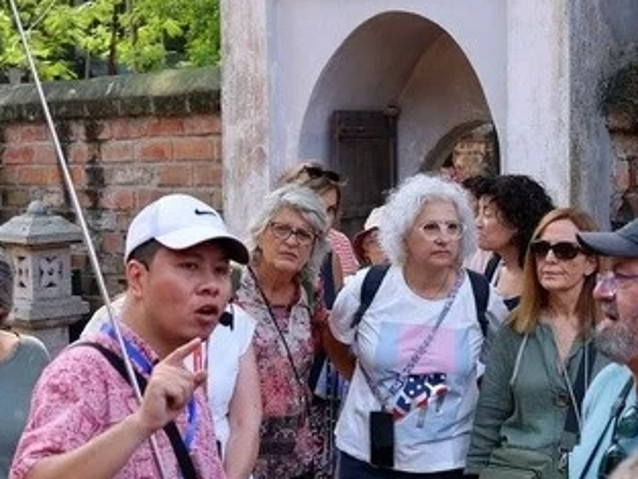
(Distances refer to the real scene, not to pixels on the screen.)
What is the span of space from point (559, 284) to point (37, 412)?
72.9 inches

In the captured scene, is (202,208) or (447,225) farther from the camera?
(447,225)

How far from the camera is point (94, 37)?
17281 mm

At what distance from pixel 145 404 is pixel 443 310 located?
200 centimetres

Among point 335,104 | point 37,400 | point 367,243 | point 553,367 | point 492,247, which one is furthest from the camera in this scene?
point 335,104

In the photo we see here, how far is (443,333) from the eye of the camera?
4.15 m

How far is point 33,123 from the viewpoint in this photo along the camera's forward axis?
8.93 meters

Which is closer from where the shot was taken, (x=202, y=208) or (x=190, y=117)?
(x=202, y=208)

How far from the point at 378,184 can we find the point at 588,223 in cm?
382

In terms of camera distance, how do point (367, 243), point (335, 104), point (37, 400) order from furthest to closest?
point (335, 104), point (367, 243), point (37, 400)

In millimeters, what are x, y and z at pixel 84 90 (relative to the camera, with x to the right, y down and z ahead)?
(-1497, -942, 8427)

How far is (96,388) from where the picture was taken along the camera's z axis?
101 inches

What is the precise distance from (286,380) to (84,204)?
456cm

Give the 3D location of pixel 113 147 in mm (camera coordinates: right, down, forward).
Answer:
(-1310, -577, 8366)

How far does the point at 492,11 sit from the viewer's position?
637 centimetres

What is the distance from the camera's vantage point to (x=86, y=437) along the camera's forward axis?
2.50m

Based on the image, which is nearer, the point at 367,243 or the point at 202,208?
the point at 202,208

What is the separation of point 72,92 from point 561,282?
5.27m

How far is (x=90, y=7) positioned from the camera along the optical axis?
1665 centimetres

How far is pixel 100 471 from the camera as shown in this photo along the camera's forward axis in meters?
2.31

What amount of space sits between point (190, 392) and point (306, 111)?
193 inches

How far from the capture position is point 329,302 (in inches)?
186

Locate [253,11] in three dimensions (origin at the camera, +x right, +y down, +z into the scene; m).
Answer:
(-0.35, -1.23, 7.19)
